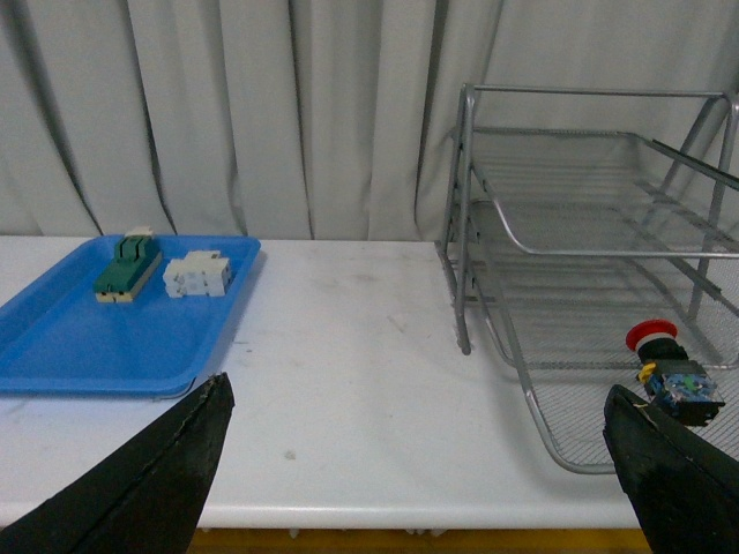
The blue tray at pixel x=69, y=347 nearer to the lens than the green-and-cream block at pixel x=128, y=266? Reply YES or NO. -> YES
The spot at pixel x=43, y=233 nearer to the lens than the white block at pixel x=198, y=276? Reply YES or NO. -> NO
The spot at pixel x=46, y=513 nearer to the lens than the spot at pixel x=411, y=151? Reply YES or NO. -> YES
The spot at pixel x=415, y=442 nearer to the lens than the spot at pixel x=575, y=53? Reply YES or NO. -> YES
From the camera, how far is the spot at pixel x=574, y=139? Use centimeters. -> 63.1
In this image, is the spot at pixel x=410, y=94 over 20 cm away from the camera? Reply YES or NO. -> YES
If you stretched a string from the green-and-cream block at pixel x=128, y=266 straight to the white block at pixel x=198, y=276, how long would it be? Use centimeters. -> 10.9
